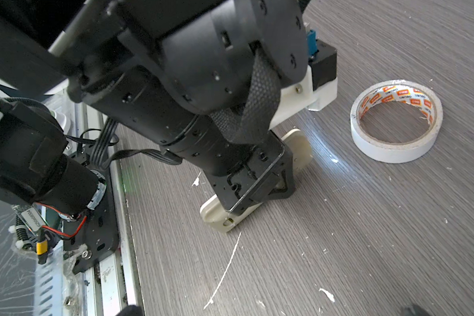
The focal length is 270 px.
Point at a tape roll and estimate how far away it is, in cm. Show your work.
Pixel: (395, 90)
Endpoints: (396, 80), (396, 163)
Apparent span = 163 − 80 = 83 px
True span ≈ 9.6 cm
Distance from the camera = focal length × true span ÷ apparent span = 270 × 9.6 ÷ 83 = 31.2 cm
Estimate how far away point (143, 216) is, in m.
0.348
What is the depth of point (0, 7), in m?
0.099
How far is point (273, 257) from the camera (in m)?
0.276
